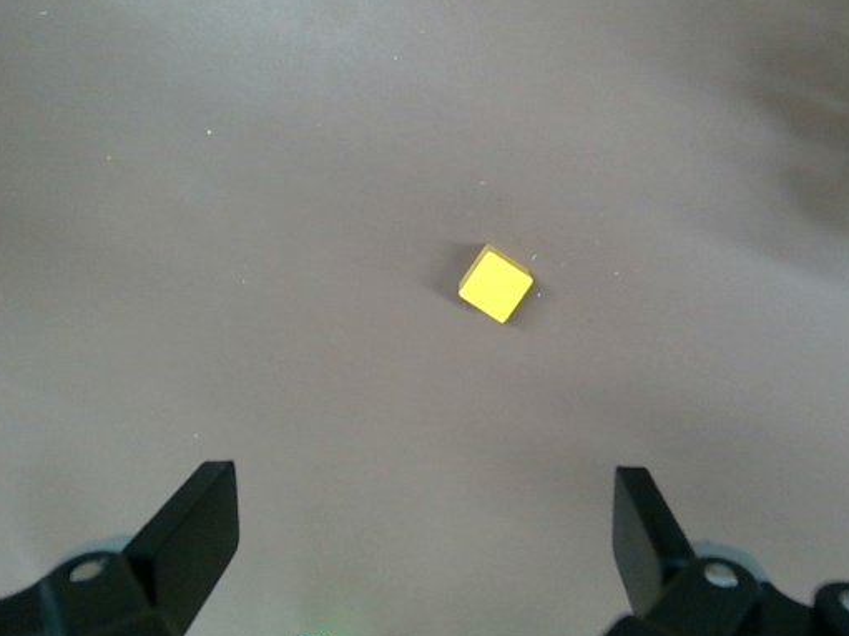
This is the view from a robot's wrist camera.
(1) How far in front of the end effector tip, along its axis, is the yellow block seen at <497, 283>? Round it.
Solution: ~42 centimetres
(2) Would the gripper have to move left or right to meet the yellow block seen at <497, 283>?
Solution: right
